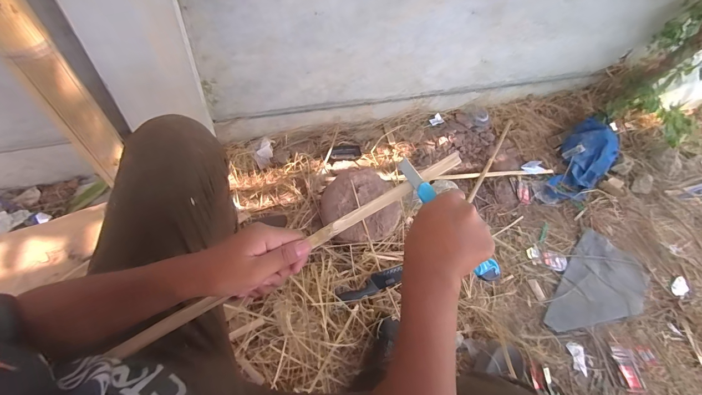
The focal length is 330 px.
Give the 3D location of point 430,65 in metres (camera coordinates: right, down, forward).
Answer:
(0.246, -0.412, 1.019)

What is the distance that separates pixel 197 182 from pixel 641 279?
3.894 ft

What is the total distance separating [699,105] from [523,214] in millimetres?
1138

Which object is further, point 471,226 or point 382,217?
point 382,217

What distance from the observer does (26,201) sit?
861mm

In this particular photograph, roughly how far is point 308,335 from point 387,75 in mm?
763

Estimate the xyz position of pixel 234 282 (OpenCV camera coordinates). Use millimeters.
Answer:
(-118, 86, 332)

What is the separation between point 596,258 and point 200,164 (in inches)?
43.23

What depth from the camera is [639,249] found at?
100.9 cm

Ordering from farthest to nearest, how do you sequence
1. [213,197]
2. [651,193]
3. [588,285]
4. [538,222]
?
[651,193] > [538,222] > [588,285] > [213,197]

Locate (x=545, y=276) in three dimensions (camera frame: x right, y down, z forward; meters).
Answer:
(0.552, 0.223, 0.928)

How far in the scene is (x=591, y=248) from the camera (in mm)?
995

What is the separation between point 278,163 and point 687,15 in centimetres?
141.7

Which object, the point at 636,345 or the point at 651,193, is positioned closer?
the point at 636,345

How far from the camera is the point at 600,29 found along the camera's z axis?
109.9cm

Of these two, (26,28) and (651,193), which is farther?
(651,193)

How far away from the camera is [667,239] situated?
3.397 ft

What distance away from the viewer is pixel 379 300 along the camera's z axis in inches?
32.62

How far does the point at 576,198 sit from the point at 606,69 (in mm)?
598

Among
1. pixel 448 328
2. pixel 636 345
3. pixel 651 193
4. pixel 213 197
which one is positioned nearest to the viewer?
pixel 448 328

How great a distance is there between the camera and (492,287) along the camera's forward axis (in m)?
0.901

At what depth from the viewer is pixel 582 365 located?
0.782 m

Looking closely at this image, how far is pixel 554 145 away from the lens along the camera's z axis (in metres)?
1.245
